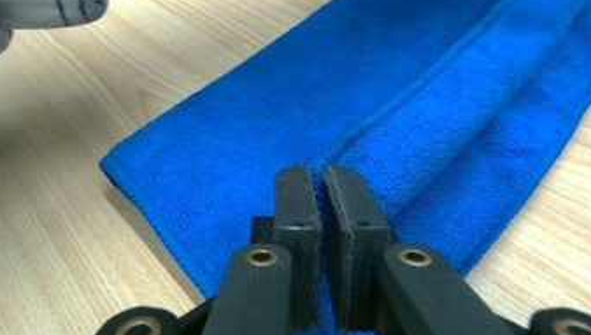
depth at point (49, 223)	16.3 centimeters
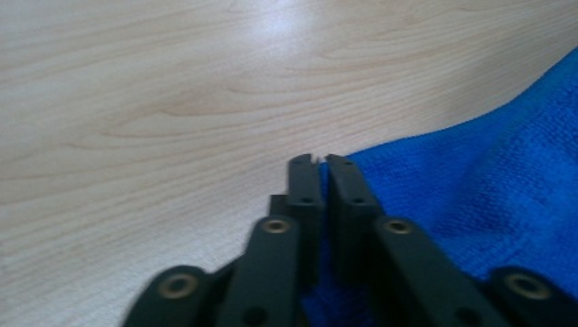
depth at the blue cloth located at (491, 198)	10.6 centimeters
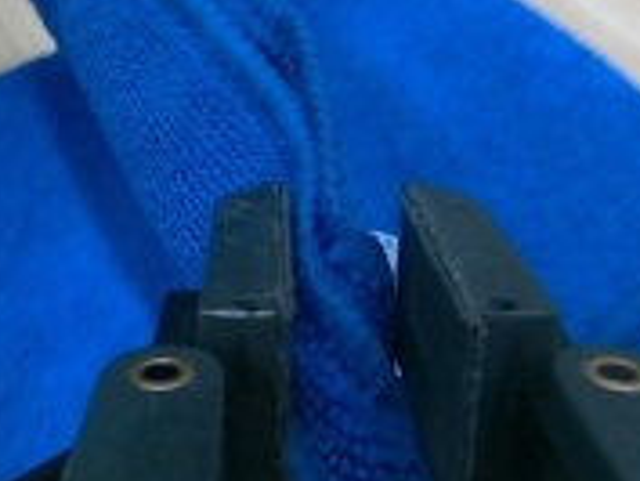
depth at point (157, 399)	6.3 centimeters
